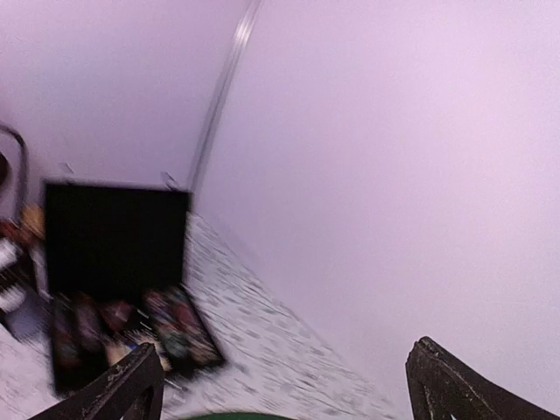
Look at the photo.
The point at (187,47) is further than the point at (340,360) by how much in metres? Digits only.
0.159
How far is the point at (206,339) from where the picture was taken in metres? Digits only.
0.480
the depth at the point at (449,49) in metres? Digits only.
0.422
Do you think the point at (188,391) or the point at (349,284) is closer to the camera?
point at (188,391)
How far from the camera would you say the point at (349,262) is in metres? Digits only.
0.596
What's the 3D distance the point at (349,262) to the point at (206,339) in metres? Digits only.
0.319
